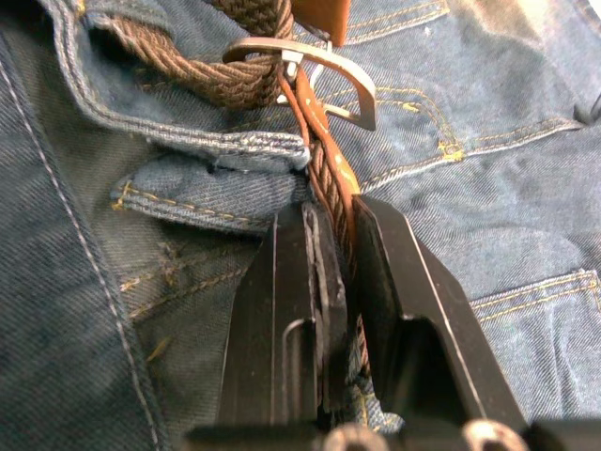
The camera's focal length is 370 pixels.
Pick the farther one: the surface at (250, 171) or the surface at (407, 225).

That would be the surface at (250, 171).

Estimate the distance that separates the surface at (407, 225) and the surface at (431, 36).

roughly 7.1 inches

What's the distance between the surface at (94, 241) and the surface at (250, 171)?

My estimate is 1.7 inches.

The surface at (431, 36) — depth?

I'd say 8.3 inches.

